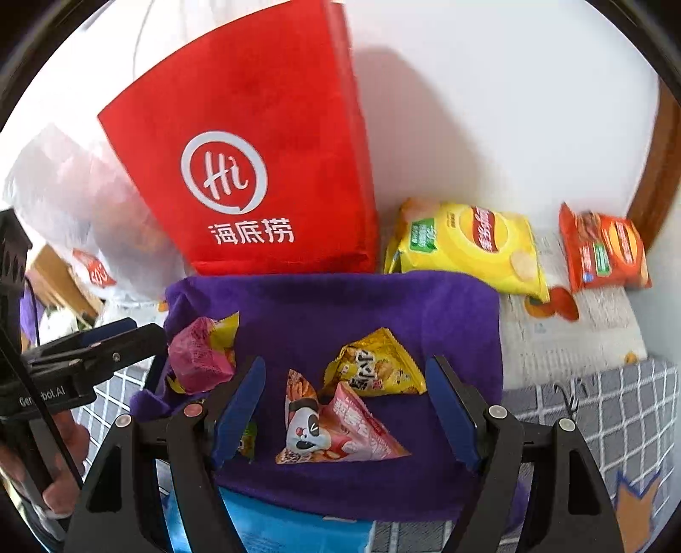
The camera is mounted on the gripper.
Query: How far does the camera sit from point column 470, row 461?
Result: About 6.0 centimetres
Query: Give a pixel on a purple cloth, and its distance along the optical axis in centimetres.
Result: column 383, row 306, 25.4 centimetres
Query: Locate a yellow triangular packet and estimate the distance from the camera (centimetres).
Result: column 379, row 366, 18.3 centimetres
Query: Does this frame include the red bag? Answer yes or no.
Result: Yes
Query: Is point column 478, row 368 more remote from the camera than point column 174, row 273? Answer yes or no.
Result: No
